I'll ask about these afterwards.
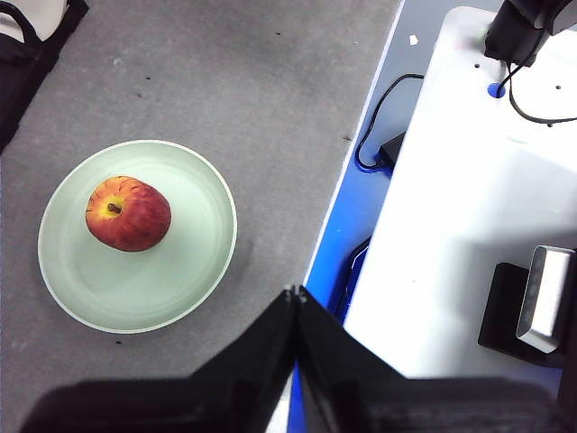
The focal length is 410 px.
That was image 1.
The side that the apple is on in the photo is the left.
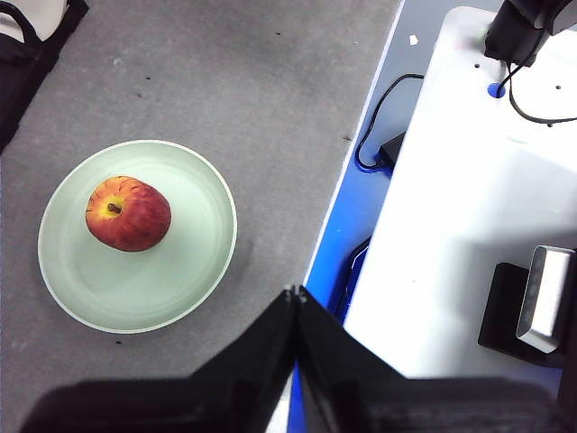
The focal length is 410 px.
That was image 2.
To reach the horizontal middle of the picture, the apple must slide right.
